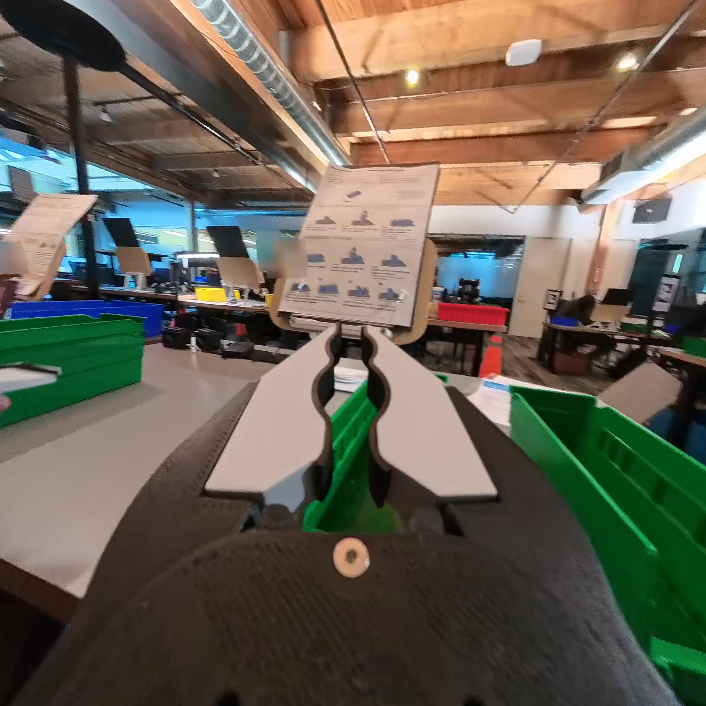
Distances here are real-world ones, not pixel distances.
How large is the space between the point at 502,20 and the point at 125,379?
3.939 m

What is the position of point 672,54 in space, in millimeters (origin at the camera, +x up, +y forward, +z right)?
(3018, 3000, 3238)

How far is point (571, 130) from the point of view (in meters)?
4.454

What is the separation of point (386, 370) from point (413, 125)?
503.2 centimetres

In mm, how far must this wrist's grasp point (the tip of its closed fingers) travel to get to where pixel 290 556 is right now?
114

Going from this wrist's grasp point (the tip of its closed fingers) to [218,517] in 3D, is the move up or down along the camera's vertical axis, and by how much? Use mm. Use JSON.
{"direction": "down", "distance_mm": 47}

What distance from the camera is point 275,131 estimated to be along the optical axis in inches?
152.37

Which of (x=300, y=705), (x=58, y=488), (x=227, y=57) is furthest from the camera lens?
(x=227, y=57)

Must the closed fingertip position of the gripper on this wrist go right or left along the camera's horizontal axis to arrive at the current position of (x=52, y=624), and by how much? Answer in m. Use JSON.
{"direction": "left", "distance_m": 0.233}

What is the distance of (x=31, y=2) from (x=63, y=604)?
204.3cm

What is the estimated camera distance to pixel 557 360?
4.012m

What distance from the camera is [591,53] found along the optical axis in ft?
10.084

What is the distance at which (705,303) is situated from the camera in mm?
2238

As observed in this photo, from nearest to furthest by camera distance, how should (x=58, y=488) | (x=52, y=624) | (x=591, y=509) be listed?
1. (x=591, y=509)
2. (x=52, y=624)
3. (x=58, y=488)

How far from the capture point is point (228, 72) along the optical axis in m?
2.981

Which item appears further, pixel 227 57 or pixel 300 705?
pixel 227 57

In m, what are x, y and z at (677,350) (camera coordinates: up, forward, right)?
(0.013, 1.967, 2.157)

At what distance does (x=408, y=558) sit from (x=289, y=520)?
0.023m

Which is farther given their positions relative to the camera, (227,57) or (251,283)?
(227,57)

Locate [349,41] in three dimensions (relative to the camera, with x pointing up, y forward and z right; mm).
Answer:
(3073, 2924, -31)

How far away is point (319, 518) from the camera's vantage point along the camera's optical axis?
0.256m

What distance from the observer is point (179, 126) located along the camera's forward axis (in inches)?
196.77

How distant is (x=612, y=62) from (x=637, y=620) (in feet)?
16.822

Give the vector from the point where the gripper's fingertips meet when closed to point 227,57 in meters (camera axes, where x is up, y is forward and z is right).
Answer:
(2.674, 2.546, -1.141)

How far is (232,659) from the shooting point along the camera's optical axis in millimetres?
40

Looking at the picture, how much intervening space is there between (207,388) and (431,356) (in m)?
3.959

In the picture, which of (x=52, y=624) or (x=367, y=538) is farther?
(x=52, y=624)
